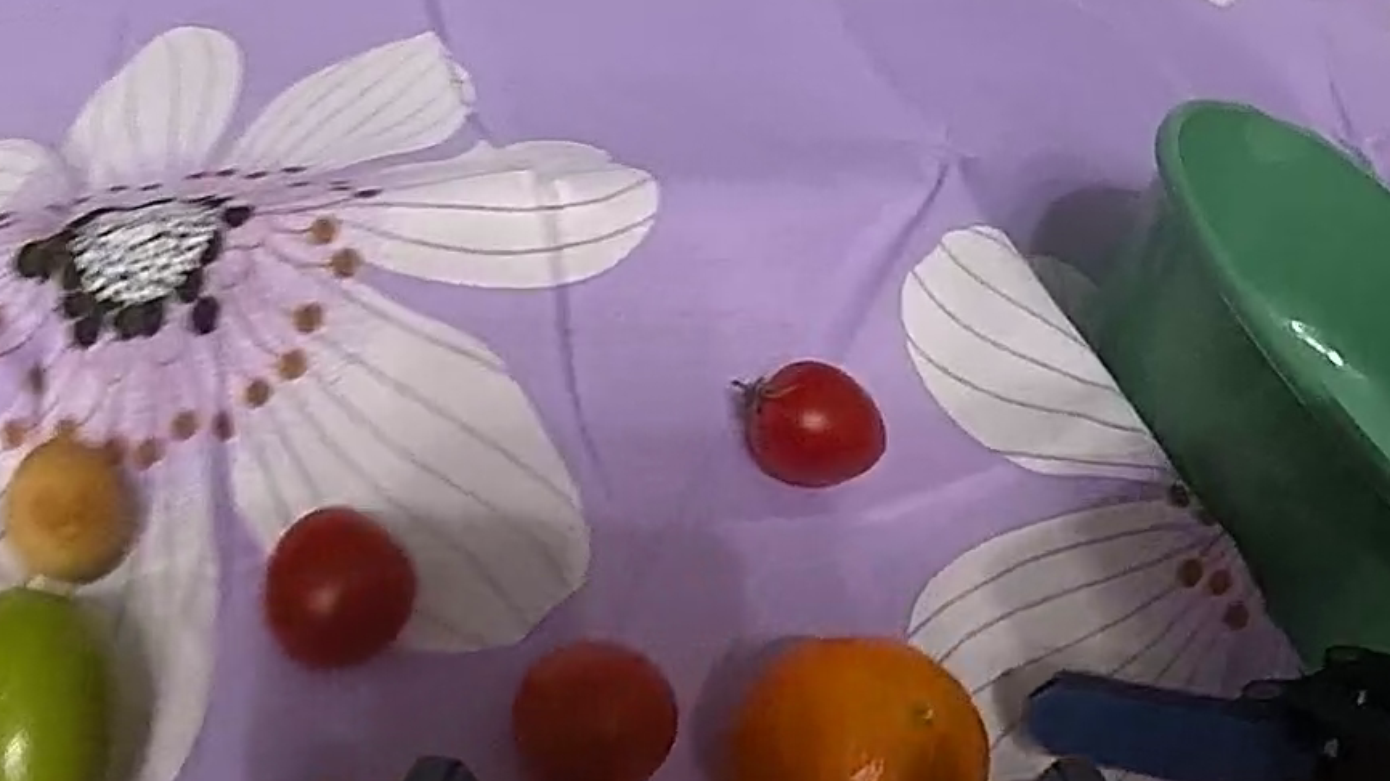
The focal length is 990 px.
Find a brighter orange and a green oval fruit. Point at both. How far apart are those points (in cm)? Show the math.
Brighter orange: at (853, 759), depth ~ 15.5 cm
Green oval fruit: at (24, 658), depth ~ 12.0 cm
Offset across the image ~ 13.1 cm
Depth offset = 15.5 - 12.0 = 3.5 cm
Straight-line distance = sqrt(offset across the image**2 + depth offset**2) = sqrt(13.1**2 + 3.5**2) = 13.6 cm
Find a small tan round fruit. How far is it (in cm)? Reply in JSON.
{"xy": [68, 512], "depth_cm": 14.6}
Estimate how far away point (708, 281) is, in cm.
23.4
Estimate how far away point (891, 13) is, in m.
0.380
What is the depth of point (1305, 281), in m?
0.329
